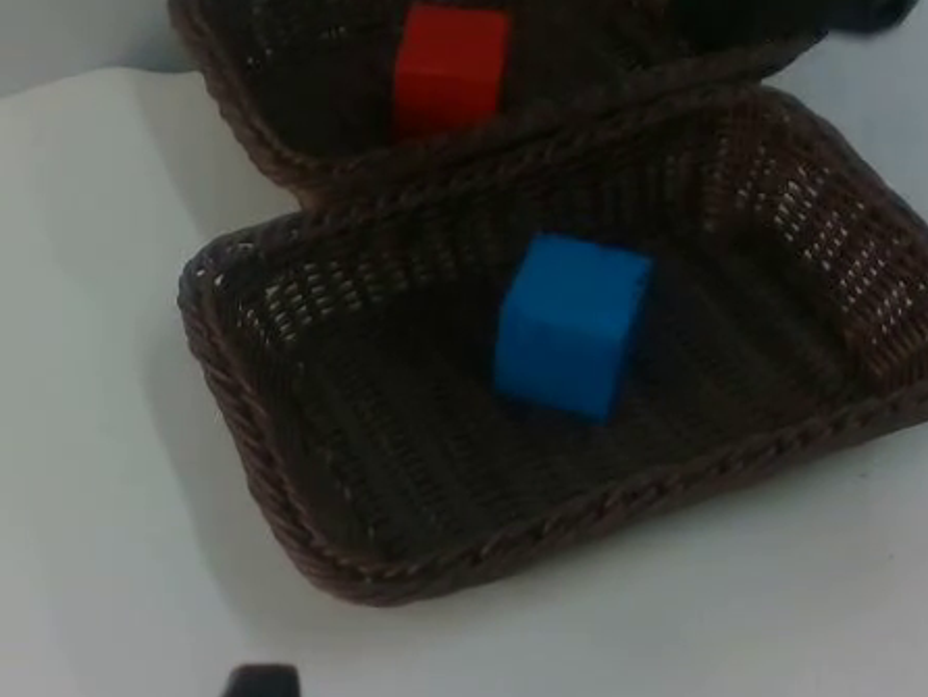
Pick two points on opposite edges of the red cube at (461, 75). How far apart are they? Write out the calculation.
Actual size ~ 4.9 cm
Edges: (395, 70), (501, 79)
Size in pixels = sqrt((501 - 395)**2 + (79 - 70)**2) = 106 px
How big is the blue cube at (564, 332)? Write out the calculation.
Actual size ~ 6.8 cm
Edges: (544, 404), (590, 243)
Size in pixels = sqrt((590 - 544)**2 + (404 - 243)**2) = 167 px
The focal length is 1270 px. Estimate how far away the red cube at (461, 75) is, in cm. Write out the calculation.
Depth = focal length * actual size / size in pixels = 1270 * 4.9 / 106 = 58.7 cm
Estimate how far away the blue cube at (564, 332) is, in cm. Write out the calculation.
Depth = focal length * actual size / size in pixels = 1270 * 6.8 / 167 = 51.7 cm
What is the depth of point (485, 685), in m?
0.471
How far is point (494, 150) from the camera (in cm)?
56.3
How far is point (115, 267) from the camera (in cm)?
62.0
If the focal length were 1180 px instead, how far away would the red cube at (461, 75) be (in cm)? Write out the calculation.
Depth = focal length * actual size / size in pixels = 1180 * 4.9 / 106 = 54.5 cm
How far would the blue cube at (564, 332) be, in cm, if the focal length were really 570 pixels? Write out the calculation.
Depth = focal length * actual size / size in pixels = 570 * 6.8 / 167 = 23.2 cm
